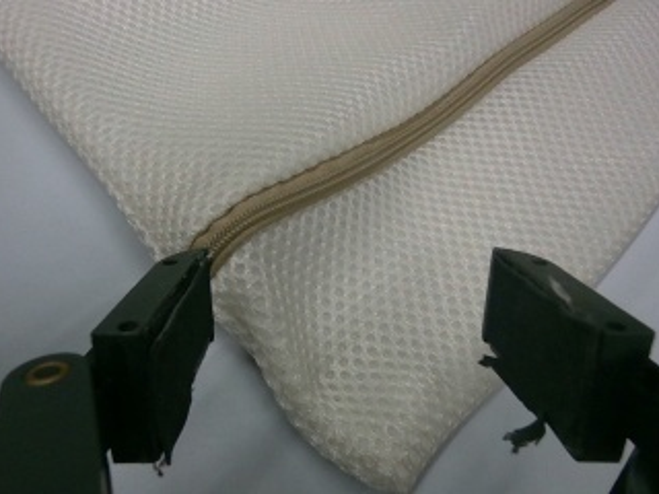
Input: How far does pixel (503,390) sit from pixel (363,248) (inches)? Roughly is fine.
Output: 2 inches
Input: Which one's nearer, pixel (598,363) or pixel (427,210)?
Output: pixel (598,363)
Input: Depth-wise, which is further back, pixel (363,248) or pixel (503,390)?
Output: Looks like pixel (363,248).
